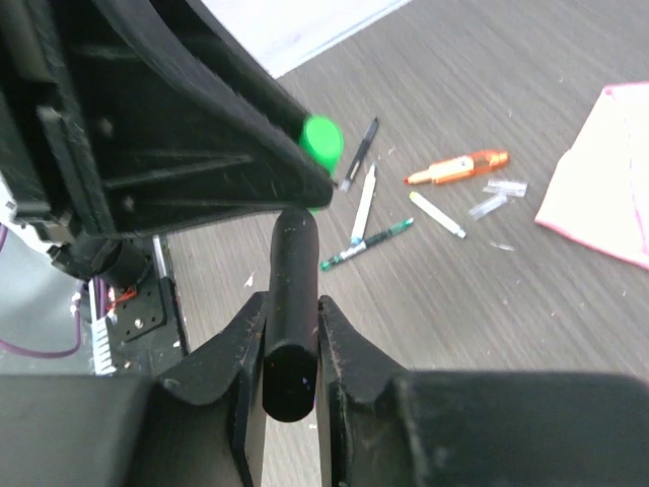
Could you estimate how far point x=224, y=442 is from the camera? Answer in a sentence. Relative to the camera, point x=224, y=442 sits at a depth of 6cm.
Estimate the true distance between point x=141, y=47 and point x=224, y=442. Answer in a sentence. Measured in 3D, the distance from point x=141, y=47 to point x=224, y=442 is 9cm.
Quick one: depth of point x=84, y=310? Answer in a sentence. In camera coordinates, point x=84, y=310 has a depth of 60cm.
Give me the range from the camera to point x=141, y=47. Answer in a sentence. The scene depth at point x=141, y=47 is 10cm.
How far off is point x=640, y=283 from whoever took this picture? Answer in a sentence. Looking through the camera, point x=640, y=283 is about 42cm away.
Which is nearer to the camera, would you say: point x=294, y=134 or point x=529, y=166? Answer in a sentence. Comparing point x=294, y=134 and point x=529, y=166, the smaller distance from the camera belongs to point x=294, y=134.
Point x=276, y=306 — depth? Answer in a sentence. The distance from the camera to point x=276, y=306 is 12cm.
